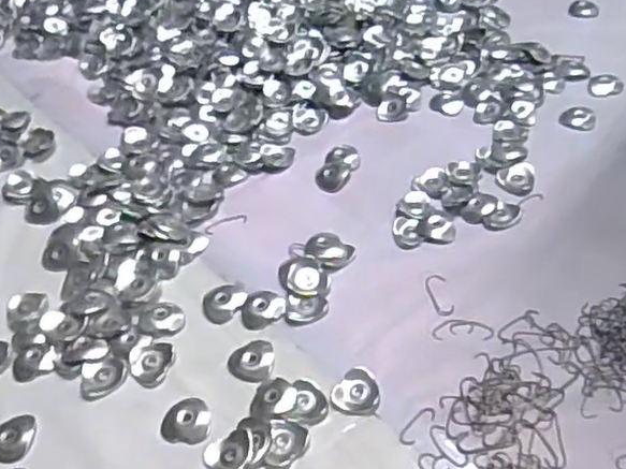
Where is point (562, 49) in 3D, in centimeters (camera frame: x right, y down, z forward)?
(28.5, -21.2, 77.0)

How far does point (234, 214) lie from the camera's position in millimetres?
669

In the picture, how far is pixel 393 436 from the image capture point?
495 mm

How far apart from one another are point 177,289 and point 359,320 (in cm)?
16.3

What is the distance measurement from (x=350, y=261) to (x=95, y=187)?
0.912 feet

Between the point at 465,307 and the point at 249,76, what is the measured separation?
376 mm

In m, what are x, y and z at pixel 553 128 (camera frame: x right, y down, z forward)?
(0.248, -0.110, 0.692)

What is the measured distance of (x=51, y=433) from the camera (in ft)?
1.770

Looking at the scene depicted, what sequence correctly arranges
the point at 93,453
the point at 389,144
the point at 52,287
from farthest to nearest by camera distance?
the point at 389,144
the point at 52,287
the point at 93,453

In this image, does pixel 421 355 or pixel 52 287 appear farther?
pixel 52 287

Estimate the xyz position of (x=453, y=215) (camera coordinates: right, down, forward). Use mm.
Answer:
(130, -18, 627)

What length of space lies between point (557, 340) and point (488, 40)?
41.1 centimetres

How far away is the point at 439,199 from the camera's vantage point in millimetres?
639

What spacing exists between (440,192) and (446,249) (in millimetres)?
67

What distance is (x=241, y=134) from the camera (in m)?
0.742

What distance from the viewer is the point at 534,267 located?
22.85 inches

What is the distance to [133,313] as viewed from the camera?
1.963 ft

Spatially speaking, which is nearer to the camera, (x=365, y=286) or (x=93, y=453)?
(x=93, y=453)

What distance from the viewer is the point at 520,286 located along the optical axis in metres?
0.570

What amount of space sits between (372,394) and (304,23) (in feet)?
1.565

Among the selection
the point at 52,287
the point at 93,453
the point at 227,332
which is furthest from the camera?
the point at 52,287

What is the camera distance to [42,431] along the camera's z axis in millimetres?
542

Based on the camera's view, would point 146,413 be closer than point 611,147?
Yes
